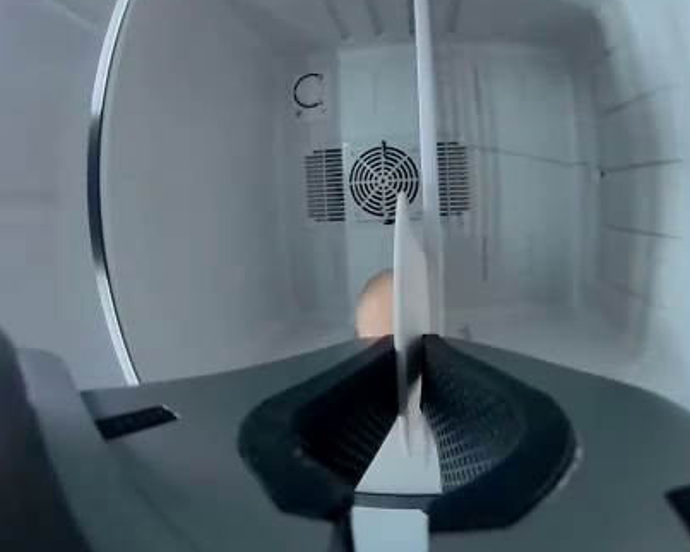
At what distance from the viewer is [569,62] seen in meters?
0.162

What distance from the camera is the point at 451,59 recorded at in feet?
0.708

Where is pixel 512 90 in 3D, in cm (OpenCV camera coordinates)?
(18.8, -21.1, 20.6)

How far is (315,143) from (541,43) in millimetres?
309

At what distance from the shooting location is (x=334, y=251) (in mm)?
324

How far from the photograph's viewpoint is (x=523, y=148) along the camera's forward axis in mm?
225

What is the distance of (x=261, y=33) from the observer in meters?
0.206

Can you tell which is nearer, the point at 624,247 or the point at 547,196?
the point at 624,247

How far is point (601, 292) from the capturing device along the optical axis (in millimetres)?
208

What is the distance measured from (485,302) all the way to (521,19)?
0.332 m

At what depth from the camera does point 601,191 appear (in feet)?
0.605

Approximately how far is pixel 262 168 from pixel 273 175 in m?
0.018

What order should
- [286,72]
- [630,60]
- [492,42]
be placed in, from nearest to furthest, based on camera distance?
[630,60], [492,42], [286,72]

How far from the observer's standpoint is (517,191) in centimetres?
24.2

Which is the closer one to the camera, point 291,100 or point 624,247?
point 624,247

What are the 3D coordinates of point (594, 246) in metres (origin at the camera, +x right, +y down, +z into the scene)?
(0.281, -0.019, 0.211)

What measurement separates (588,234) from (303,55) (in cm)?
41.9

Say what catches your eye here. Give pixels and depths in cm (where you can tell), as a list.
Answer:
- egg [370, 307]: 15.1 cm
- plate [415, 259]
